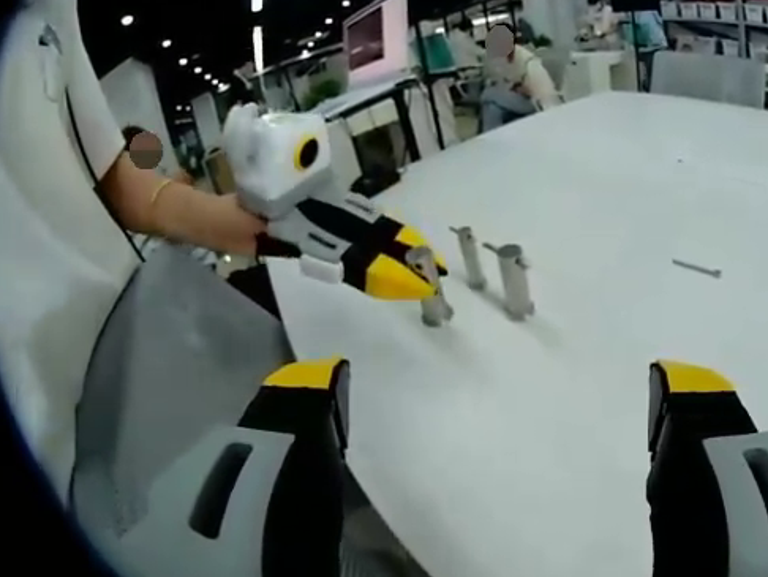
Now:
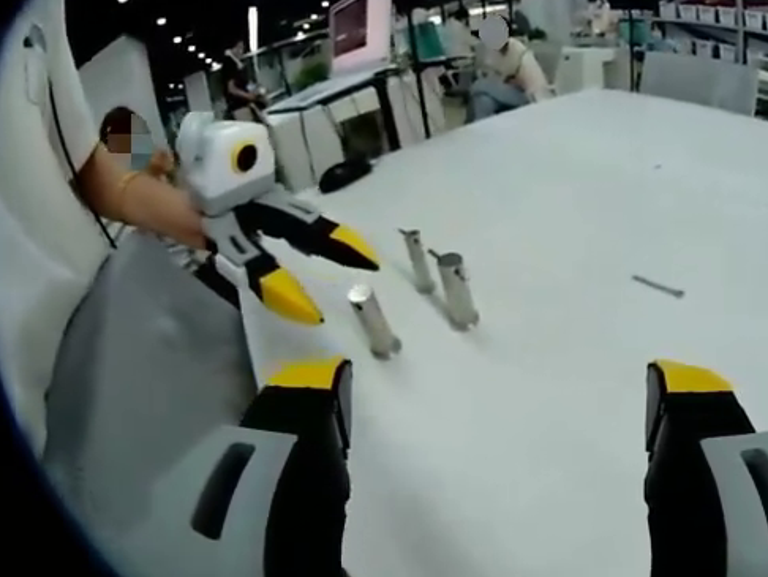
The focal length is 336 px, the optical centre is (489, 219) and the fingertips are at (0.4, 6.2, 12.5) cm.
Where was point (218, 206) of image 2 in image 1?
[280, 206]
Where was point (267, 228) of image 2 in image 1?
[331, 227]
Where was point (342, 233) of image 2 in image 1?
[404, 233]
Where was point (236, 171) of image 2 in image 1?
[298, 168]
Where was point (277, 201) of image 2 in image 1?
[335, 199]
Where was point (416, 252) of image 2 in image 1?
[469, 249]
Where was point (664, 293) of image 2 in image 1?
[702, 273]
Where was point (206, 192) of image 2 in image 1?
[265, 192]
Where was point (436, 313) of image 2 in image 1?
[490, 306]
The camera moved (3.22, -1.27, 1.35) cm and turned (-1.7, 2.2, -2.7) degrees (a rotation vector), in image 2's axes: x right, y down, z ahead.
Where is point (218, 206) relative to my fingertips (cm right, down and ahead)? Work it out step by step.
Match in image 1: (280, 206)
Lens distortion: too large to triangulate
Estimated depth: about 19.5 cm
Right of the camera: about -20.7 cm
Down from the camera: about -1.0 cm
Offset = (right, down, depth) - fingertips = (-20.7, -1.0, 19.5) - (0.4, 6.2, 12.5) = (-21.1, -7.2, 7.0) cm
Between the fingers? no
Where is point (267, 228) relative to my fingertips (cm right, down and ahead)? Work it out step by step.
Match in image 1: (331, 227)
Lens distortion: too large to triangulate
Estimated depth: about 24.1 cm
Right of the camera: about -18.9 cm
Down from the camera: about 0.8 cm
Offset = (right, down, depth) - fingertips = (-18.9, 0.8, 24.1) - (0.4, 6.2, 12.5) = (-19.3, -5.4, 11.6) cm
Between the fingers? no
